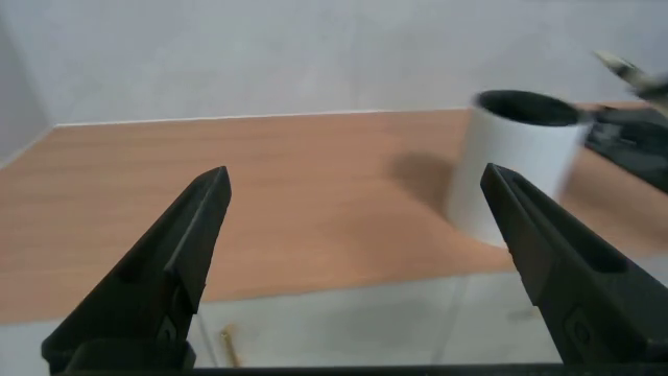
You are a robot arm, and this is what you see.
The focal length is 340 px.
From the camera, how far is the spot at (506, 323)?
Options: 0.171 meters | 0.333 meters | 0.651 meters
0.651 meters
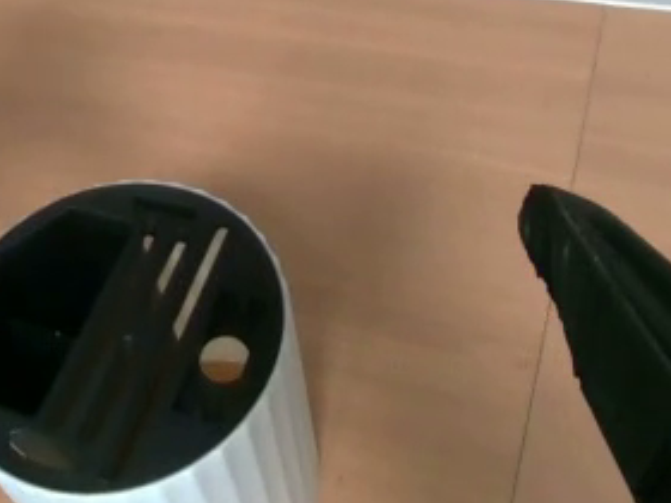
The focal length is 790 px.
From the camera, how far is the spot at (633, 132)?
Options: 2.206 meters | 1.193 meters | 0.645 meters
0.645 meters
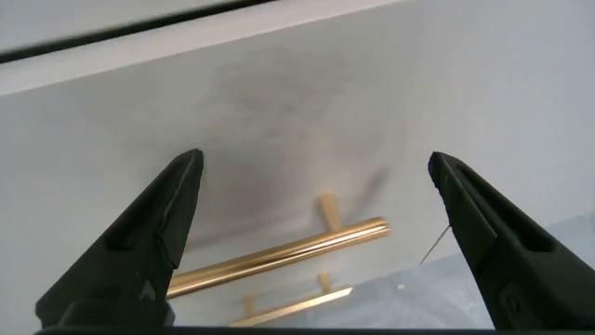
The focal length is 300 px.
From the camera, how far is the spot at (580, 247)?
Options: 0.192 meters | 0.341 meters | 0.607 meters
0.607 meters
